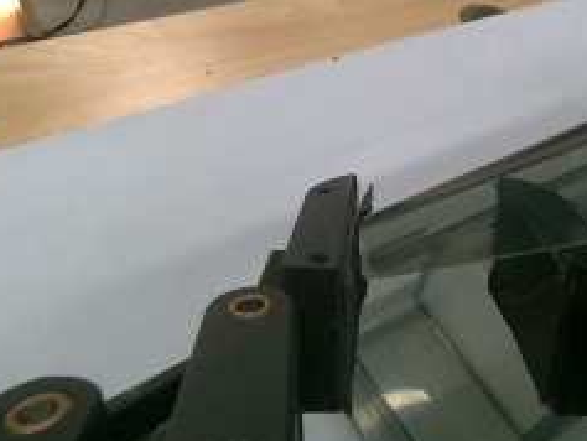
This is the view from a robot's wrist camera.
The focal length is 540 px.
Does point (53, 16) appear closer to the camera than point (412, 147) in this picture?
Nope.
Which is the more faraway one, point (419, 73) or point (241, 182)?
Point (419, 73) is the more distant one.
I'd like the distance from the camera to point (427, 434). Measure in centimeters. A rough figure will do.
Approximately 17 centimetres.
